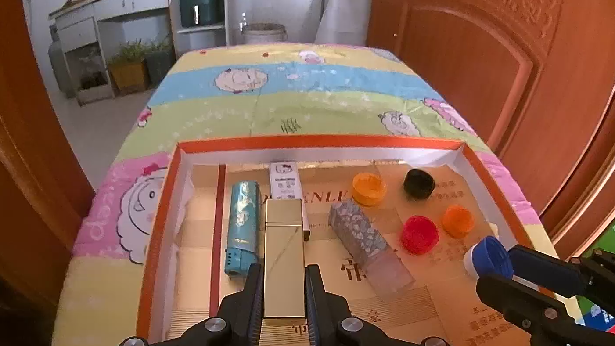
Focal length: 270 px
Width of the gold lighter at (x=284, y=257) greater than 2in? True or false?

false

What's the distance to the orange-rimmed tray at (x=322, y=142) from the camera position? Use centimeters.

around 24.5cm

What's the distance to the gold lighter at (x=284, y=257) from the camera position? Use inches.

around 4.7in

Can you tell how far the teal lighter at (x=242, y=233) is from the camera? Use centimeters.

around 18.9cm

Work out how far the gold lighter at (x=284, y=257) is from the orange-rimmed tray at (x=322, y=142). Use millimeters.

around 152mm

